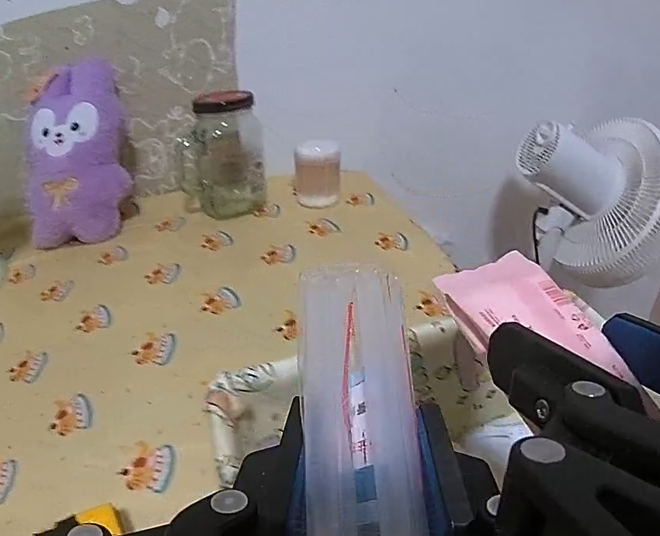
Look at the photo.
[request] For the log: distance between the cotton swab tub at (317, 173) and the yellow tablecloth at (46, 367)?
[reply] 36.7 centimeters
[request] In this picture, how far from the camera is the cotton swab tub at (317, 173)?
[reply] 56.1 centimeters
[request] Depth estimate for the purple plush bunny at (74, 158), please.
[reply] 47.8 centimeters
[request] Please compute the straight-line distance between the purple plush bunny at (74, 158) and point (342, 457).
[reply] 51.0 centimeters
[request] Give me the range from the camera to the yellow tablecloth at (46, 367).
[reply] 33.5 centimeters
